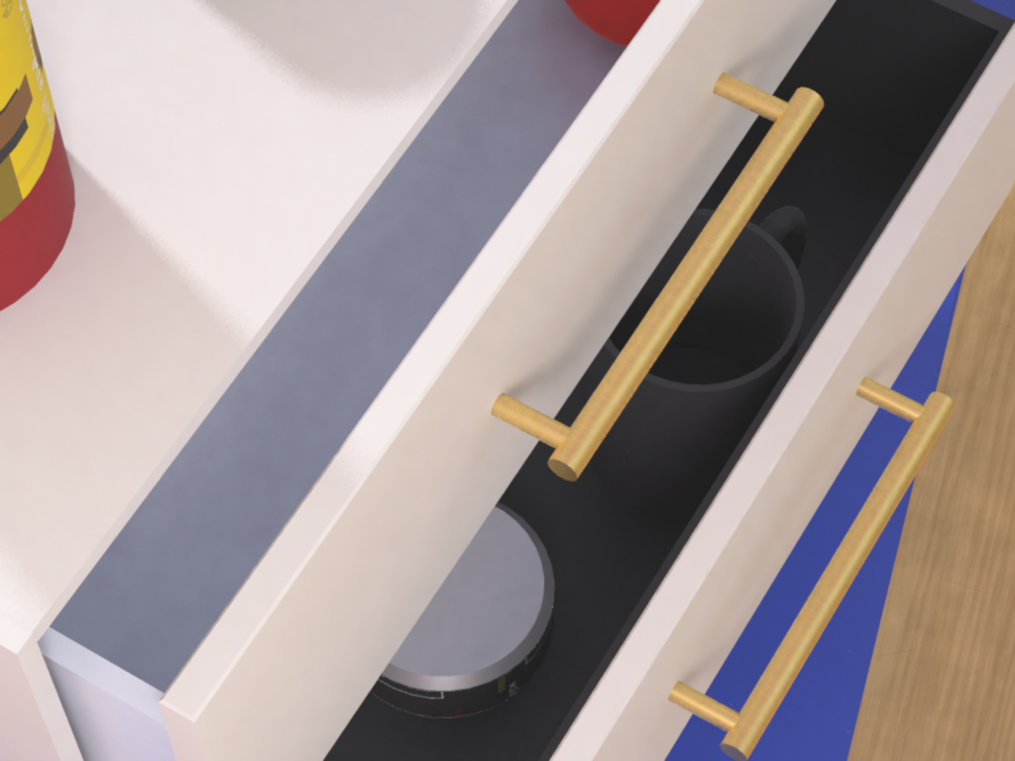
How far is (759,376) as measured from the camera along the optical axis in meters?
0.973

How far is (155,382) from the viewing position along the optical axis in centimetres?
76.2

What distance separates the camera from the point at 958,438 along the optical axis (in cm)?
212.2

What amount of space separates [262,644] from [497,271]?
0.441ft

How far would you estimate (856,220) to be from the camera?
113.1 cm

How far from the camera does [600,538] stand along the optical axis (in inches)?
41.60

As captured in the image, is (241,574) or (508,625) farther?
(508,625)

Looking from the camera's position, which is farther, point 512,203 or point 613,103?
point 512,203

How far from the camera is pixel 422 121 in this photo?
2.665 feet

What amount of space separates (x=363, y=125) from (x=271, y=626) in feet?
0.532

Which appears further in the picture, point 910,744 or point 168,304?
point 910,744

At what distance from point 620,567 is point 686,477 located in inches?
1.93

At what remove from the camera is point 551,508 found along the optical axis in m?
1.063

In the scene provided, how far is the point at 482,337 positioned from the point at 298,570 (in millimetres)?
99

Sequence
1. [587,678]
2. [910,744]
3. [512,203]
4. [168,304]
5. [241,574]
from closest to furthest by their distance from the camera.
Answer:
[168,304]
[241,574]
[512,203]
[587,678]
[910,744]

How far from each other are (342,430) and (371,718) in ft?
0.502

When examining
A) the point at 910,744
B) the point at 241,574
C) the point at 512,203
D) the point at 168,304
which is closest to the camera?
the point at 168,304

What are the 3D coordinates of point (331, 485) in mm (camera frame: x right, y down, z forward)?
(-50, 30, 756)

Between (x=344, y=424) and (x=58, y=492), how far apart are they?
0.187 meters

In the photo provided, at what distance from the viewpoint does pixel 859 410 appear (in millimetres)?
1043

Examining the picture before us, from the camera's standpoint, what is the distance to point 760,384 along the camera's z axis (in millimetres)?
980

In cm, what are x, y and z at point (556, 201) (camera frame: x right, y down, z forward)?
(1.5, -5.4, 80.4)

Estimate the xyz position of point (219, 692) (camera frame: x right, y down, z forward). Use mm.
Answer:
(-79, 86, 728)
